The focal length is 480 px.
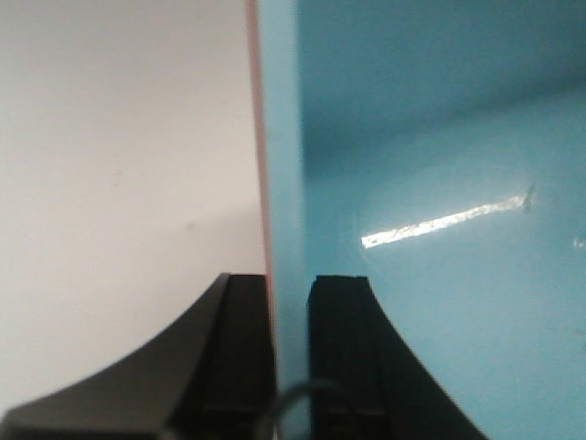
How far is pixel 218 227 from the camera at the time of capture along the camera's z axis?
0.279 meters

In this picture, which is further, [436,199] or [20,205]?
[20,205]

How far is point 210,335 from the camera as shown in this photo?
0.285ft

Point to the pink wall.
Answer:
[262, 166]

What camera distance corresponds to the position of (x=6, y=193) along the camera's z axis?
25.9cm

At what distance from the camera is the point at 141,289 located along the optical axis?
269 millimetres

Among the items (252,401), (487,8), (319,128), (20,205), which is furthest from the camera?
(20,205)

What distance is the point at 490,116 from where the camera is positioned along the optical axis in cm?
19.4

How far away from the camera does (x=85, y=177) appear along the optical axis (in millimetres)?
267

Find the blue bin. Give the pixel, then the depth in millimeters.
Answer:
(452, 244), 197 millimeters

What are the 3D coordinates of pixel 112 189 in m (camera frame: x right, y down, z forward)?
(-0.101, -0.017, 0.269)

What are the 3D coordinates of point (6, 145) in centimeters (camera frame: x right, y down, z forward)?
(-15.6, -4.1, 26.1)

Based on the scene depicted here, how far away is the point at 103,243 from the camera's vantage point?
267 mm

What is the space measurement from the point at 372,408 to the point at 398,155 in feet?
0.469

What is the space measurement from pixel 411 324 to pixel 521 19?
12.1 centimetres

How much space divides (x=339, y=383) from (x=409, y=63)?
13.8cm

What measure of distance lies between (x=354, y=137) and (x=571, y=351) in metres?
0.119

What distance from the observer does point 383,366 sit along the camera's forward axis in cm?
8.0

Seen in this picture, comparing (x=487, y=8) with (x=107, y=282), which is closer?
(x=487, y=8)
